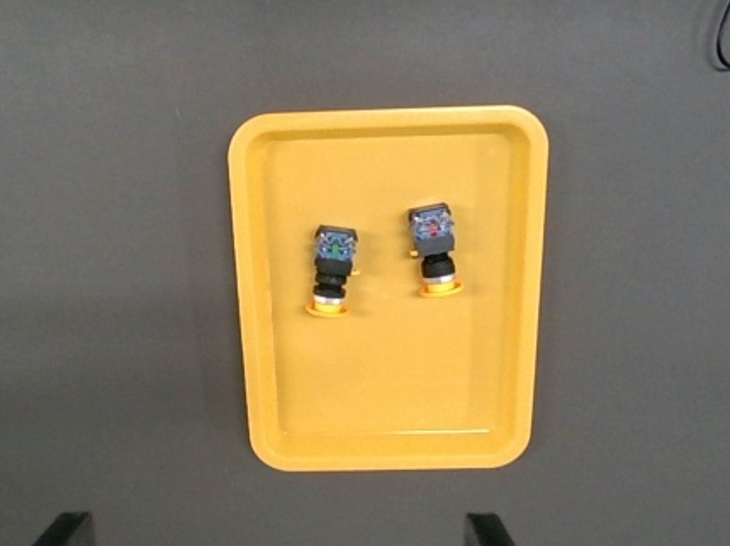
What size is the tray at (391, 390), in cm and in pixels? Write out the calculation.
Actual size ≈ 33.3 cm
Edges: (387, 110), (396, 469)
Size in pixels = √((396 - 387)² + (469 - 110)²) = 359 px
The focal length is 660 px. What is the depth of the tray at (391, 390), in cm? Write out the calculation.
Distance = focal length · actual size / size in pixels = 660 · 33.3 / 359 = 61.2 cm
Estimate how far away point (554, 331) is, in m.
0.614
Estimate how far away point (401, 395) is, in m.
0.639
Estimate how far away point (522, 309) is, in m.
0.582
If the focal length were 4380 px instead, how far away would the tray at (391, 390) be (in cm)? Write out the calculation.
Distance = focal length · actual size / size in pixels = 4380 · 33.3 / 359 = 406.3 cm
